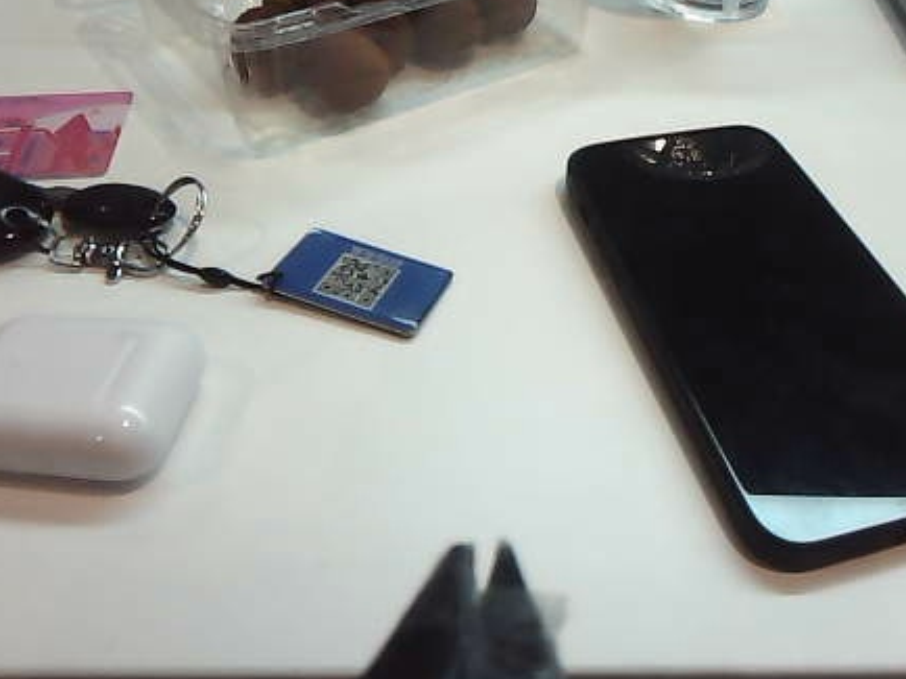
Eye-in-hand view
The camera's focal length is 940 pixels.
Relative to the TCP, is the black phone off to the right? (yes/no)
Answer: Yes
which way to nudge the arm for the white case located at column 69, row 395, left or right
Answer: Left
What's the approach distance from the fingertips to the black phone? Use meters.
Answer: 0.155m
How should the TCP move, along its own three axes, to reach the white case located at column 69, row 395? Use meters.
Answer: Left by 0.110m, down by 0.069m, forward by 0.109m
